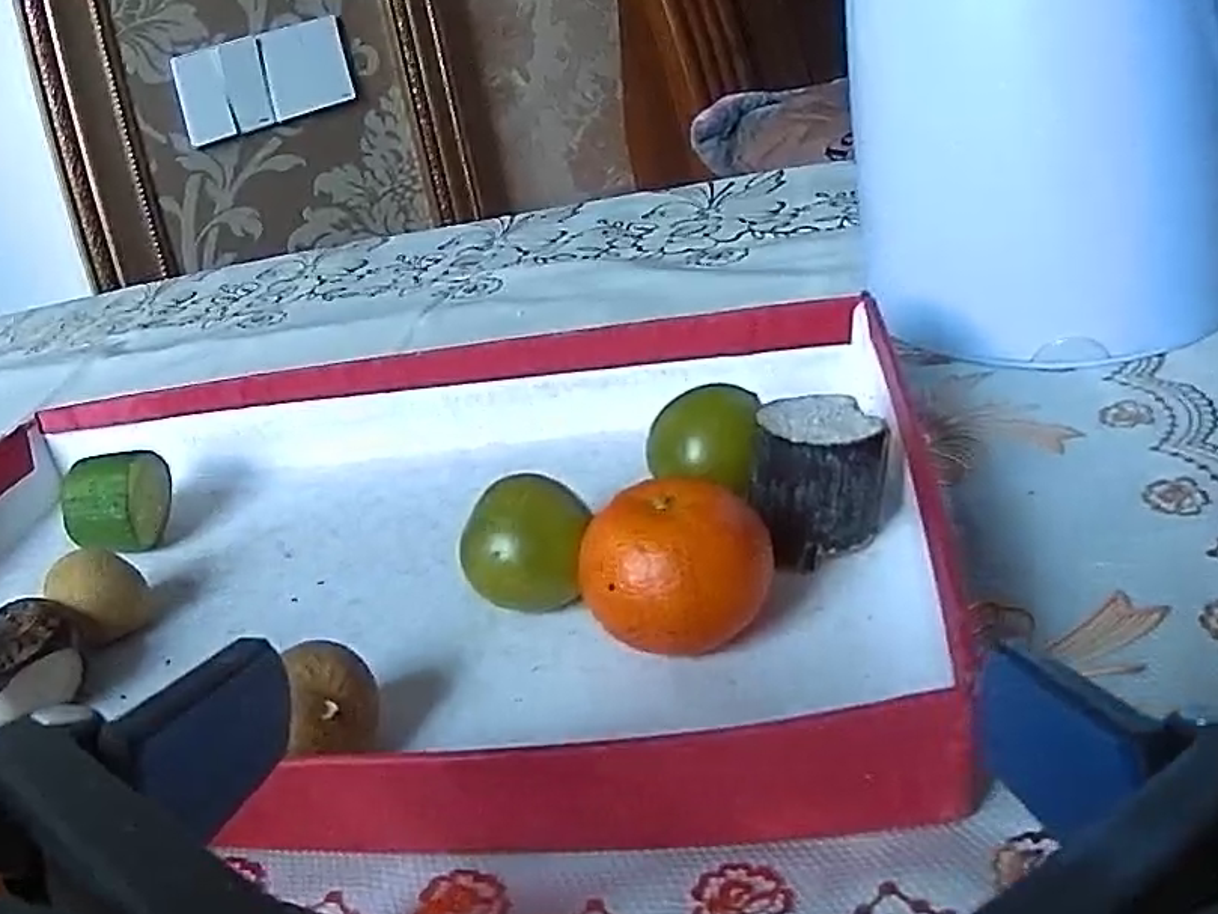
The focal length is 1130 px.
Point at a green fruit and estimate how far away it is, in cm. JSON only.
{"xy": [520, 542], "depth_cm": 26.3}
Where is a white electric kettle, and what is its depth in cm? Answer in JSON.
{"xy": [1063, 121], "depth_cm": 33.4}
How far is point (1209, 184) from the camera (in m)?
0.339
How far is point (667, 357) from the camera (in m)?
0.354
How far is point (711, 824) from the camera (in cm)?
19.0
